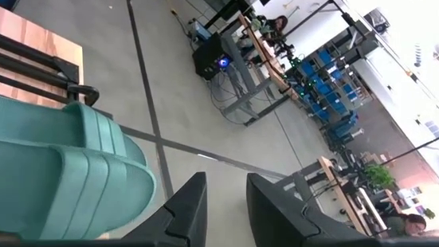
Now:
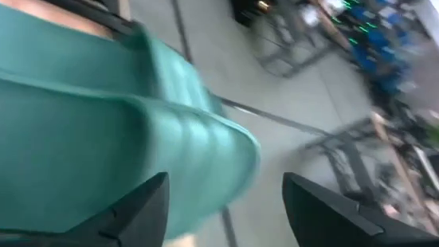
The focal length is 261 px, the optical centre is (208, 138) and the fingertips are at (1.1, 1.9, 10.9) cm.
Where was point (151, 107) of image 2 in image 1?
[70, 154]
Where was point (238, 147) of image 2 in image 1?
[137, 179]
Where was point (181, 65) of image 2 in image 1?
[107, 125]
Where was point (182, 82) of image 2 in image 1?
[104, 136]
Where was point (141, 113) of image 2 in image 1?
[61, 155]
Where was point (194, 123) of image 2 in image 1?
[99, 161]
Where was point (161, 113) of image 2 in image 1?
[74, 155]
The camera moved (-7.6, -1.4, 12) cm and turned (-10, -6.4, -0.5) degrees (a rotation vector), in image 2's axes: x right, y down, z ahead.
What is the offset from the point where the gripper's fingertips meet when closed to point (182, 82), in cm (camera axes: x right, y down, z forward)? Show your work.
Same point in image 1: (104, 136)
Lens distortion: small
Without the rotation = (104, 136) rotated by (10, 6.4, 0.5) degrees = (135, 90)
Parallax in x = 135 - 182 = -47 px
Pixels from centre = 135 - 208 = -73 px
Depth = (focal length * move right - pixels from centre * move ahead) / parallax = (261 * (-7.6) - (-73) * 12) / (-47) = (-1983.6 - (-876)) / (-47) = -1107.6 / (-47) = 23.6 cm
Right of the camera = (x - centre x) * depth / focal length = (182 - 208) * 23.6 / 261 = -2.4 cm
Down from the camera = (y - centre y) * depth / focal length = (82 - 138) * 23.6 / 261 = -5.1 cm
From the fingertips = (right, down, depth) - fingertips = (-2.4, -5.1, 23.6) - (1.1, 1.9, 10.9) = (-3.5, -7.0, 12.7) cm
Between the fingers? no
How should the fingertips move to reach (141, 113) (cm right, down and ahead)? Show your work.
Same point in image 1: (61, 155)
Lens distortion: small
Without the rotation = (61, 155) rotated by (10, 6.4, 0.5) degrees = (97, 108)
Parallax in x = 97 - 141 = -44 px
Pixels from centre = 97 - 208 = -111 px
Depth = (focal length * move right - pixels from centre * move ahead) / parallax = (261 * (-7.6) - (-111) * 12) / (-44) = (-1983.6 - (-1332)) / (-44) = -651.6 / (-44) = 14.8 cm
Right of the camera = (x - centre x) * depth / focal length = (141 - 208) * 14.8 / 261 = -3.8 cm
Down from the camera = (y - centre y) * depth / focal length = (113 - 138) * 14.8 / 261 = -1.4 cm
From the fingertips = (right, down, depth) - fingertips = (-3.8, -1.4, 14.8) - (1.1, 1.9, 10.9) = (-4.9, -3.3, 3.9) cm
Between the fingers? no
